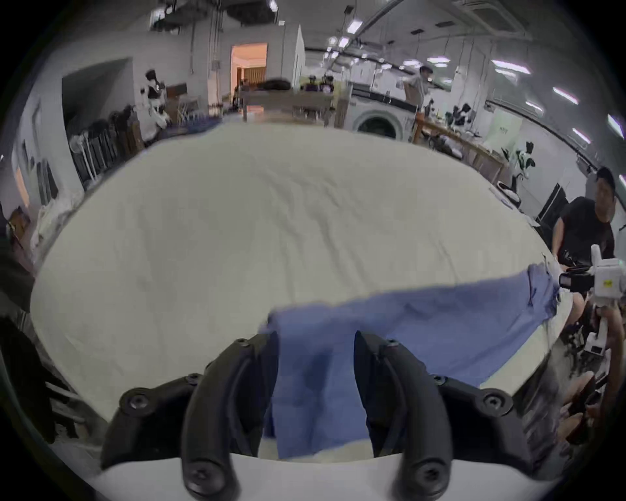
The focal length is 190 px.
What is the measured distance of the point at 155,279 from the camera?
0.18m

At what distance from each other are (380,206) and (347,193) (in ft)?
0.22

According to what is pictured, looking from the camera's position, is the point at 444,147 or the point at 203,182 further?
the point at 444,147

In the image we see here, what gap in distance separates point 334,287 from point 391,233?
141 mm

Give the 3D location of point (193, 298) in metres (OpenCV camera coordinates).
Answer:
(-0.132, 0.052, 0.173)

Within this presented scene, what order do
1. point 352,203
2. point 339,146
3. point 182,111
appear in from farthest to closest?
point 182,111
point 339,146
point 352,203

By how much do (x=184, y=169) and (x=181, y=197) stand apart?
15.4 cm

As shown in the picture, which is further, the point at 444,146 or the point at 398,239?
the point at 444,146

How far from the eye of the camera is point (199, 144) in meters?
0.52

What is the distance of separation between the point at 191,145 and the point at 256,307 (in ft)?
2.26

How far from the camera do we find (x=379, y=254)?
0.24 metres

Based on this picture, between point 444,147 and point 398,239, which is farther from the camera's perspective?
point 444,147

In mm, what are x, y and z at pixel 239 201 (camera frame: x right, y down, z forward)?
(-124, -84, 292)

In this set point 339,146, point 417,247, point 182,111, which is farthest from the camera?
point 182,111

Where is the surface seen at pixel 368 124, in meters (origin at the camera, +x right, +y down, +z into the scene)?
(0.452, -1.041, 1.258)

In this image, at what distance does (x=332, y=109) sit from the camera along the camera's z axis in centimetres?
136.3

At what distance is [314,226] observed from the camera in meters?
0.27

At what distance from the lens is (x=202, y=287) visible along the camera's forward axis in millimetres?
183

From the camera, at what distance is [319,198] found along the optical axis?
1.045 ft

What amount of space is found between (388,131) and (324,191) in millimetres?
1459

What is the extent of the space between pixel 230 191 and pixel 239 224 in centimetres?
10.3

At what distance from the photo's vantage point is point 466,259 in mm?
263

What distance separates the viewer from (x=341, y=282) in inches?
8.22
